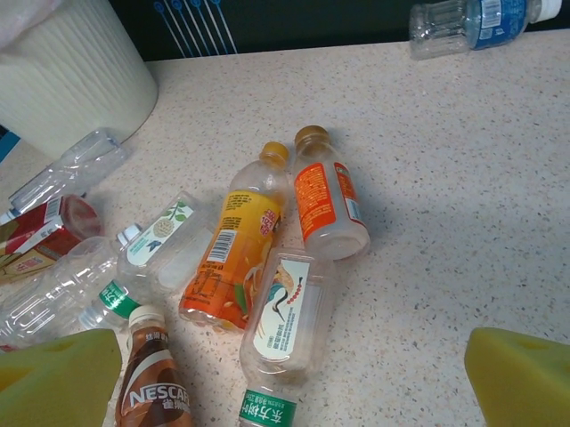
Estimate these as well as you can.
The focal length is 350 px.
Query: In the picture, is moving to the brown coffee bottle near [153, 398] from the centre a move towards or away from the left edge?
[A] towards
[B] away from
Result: A
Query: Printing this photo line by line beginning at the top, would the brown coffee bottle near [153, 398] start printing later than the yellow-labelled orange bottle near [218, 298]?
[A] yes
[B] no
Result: A
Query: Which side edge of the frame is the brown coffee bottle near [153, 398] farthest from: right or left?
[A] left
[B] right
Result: B
